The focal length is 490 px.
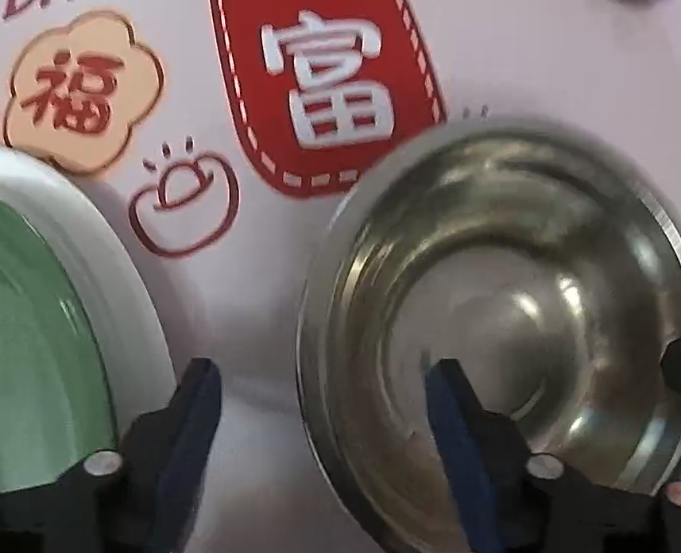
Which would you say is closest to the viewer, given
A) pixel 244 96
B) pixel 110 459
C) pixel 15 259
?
pixel 110 459

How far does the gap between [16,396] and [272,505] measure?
0.099 meters

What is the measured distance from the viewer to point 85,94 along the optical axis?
0.187 metres

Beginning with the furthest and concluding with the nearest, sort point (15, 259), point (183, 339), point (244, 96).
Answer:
point (244, 96)
point (183, 339)
point (15, 259)

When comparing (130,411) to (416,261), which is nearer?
(130,411)

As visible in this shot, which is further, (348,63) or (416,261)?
(348,63)

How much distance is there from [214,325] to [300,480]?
0.216 ft

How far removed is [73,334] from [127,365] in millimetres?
24

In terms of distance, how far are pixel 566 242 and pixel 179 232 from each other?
15.2 cm

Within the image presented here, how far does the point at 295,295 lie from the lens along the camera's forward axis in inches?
7.16

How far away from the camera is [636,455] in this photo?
0.151 metres

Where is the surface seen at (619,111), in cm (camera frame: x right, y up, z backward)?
(15.1, 8.5, -22.0)

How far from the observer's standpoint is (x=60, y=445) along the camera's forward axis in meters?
0.129

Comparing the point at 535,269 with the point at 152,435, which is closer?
the point at 152,435

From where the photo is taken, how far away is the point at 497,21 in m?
0.222

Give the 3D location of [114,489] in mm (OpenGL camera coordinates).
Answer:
(-37, -36, -70)

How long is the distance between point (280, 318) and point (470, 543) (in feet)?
0.382

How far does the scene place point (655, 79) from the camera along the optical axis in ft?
0.757

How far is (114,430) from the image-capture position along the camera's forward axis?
0.130 m

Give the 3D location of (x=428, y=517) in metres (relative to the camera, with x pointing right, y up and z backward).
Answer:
(0.028, -0.074, -0.136)

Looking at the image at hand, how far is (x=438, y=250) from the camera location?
18.2 centimetres

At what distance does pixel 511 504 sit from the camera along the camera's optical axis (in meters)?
0.073

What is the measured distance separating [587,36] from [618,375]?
18.8cm
